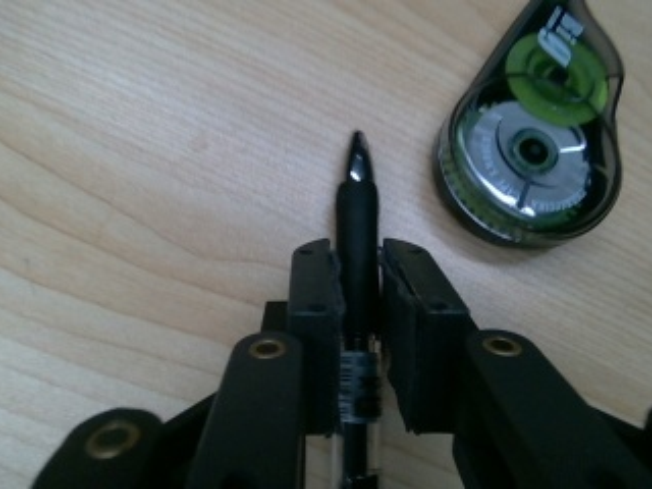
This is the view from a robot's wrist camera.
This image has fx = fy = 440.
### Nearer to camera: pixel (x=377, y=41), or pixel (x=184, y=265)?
pixel (x=184, y=265)

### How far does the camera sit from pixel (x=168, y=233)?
11.3 cm

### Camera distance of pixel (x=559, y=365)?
11.8 cm

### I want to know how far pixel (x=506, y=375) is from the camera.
6.3 cm

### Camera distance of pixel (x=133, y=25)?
12.8 cm

